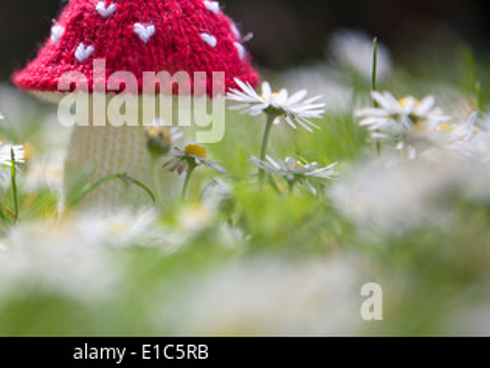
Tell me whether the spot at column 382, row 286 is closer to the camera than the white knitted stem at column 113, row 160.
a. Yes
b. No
a

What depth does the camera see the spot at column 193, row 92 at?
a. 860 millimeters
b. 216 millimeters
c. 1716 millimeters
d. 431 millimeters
b

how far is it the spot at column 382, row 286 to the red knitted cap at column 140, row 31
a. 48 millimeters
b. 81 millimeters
b

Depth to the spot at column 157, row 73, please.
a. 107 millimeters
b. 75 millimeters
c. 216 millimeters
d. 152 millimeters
c

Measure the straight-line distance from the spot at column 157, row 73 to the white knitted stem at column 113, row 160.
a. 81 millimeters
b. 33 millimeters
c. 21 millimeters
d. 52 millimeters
b

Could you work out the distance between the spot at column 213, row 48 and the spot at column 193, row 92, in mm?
14 millimeters

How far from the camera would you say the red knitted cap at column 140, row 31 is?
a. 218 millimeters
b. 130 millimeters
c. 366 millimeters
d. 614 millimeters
a

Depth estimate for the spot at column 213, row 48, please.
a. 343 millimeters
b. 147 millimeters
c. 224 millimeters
c

